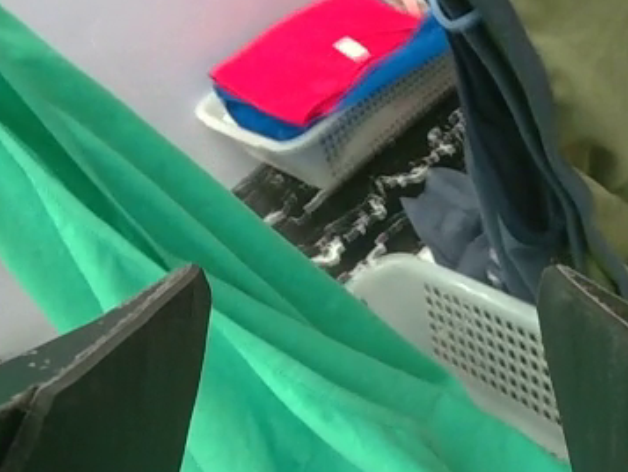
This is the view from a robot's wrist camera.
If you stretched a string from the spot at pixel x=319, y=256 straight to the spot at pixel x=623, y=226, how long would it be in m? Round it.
0.38 meters

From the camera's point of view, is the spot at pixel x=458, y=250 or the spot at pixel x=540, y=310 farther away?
the spot at pixel x=458, y=250

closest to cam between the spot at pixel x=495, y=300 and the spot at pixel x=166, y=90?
the spot at pixel x=495, y=300

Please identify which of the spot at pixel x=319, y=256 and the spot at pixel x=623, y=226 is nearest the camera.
the spot at pixel x=623, y=226

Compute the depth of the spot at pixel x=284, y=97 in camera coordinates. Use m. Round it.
0.86 meters

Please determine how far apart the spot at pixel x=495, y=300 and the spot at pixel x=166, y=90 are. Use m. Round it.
0.60 meters

